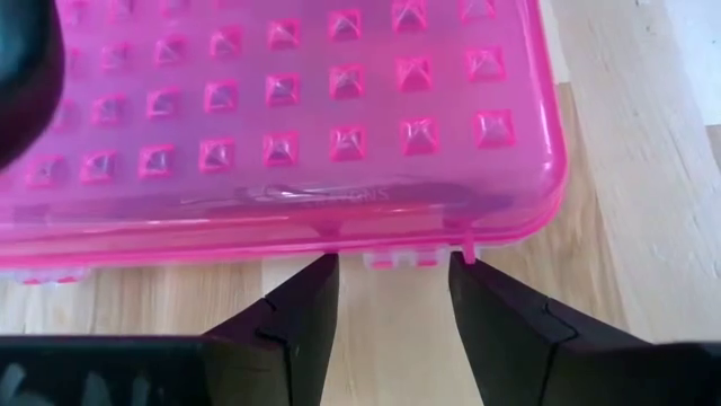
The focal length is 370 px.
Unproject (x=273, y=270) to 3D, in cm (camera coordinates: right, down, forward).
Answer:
(-3.7, 2.6, 14.9)

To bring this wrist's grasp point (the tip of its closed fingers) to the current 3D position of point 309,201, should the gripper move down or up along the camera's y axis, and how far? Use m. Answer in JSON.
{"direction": "up", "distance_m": 0.020}

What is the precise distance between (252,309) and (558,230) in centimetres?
11.7

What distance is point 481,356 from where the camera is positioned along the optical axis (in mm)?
84

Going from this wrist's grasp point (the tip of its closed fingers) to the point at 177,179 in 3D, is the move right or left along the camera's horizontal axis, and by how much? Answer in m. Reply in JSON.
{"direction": "left", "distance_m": 0.056}

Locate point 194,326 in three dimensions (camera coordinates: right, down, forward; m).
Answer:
(-0.069, 0.049, 0.148)

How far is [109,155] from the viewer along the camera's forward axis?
0.094m

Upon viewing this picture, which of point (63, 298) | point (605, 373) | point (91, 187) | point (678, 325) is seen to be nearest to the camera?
point (605, 373)

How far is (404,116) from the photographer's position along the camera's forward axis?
0.086m

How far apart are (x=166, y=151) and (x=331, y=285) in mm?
54

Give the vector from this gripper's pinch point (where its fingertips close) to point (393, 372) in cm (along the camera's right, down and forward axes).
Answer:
(0.1, 4.2, 2.4)

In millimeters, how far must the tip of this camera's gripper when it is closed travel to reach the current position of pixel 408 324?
38

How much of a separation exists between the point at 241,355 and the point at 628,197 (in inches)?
5.90

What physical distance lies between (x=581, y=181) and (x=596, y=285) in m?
0.040

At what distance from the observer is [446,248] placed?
0.325 feet

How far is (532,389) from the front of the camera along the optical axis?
6.4 centimetres

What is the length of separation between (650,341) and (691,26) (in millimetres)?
129

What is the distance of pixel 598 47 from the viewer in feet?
0.502

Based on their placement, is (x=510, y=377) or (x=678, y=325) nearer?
(x=510, y=377)

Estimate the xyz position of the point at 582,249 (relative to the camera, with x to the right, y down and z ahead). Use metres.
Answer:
(0.082, 0.016, 0.135)

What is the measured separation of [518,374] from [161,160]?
0.094m

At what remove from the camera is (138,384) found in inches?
1.40

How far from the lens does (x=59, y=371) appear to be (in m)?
0.035

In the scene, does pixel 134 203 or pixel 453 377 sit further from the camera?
pixel 453 377

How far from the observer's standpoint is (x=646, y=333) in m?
0.125

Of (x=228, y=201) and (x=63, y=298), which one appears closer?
(x=228, y=201)

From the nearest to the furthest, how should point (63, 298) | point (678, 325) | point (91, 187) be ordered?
point (91, 187)
point (678, 325)
point (63, 298)
